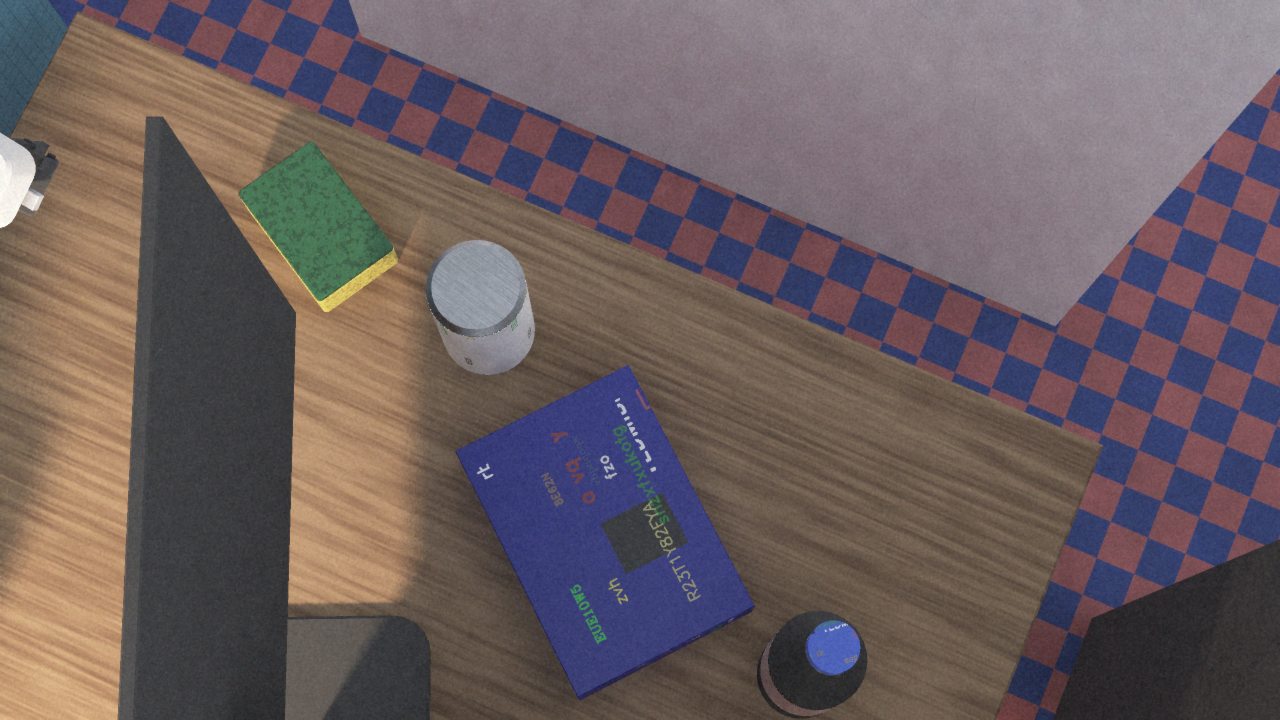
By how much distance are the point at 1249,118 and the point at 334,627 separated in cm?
130.2

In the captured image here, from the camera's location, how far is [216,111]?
1.420 metres

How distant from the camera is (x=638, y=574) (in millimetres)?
1303

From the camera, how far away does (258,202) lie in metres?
1.365

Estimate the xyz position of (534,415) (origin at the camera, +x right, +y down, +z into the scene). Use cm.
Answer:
(-7.3, 3.8, 132.8)

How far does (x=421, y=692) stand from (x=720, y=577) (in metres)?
0.219

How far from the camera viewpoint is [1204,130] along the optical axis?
1.512 m

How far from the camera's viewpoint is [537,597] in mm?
1300

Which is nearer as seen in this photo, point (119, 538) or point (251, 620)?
point (251, 620)

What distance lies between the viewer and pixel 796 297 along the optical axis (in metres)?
2.108

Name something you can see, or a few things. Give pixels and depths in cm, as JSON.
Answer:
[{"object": "sponge", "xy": [319, 226], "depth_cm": 136.1}, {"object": "box", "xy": [604, 532], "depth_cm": 131.0}]

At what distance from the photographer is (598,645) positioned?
1.292 metres

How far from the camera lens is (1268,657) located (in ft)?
4.394

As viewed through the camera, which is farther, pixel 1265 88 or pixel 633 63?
pixel 1265 88

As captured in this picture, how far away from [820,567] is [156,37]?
3.881 feet

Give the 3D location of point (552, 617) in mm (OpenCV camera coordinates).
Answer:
(-59, 173, 1297)

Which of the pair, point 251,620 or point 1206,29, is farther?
point 1206,29

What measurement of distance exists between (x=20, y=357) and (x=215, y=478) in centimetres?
42.1
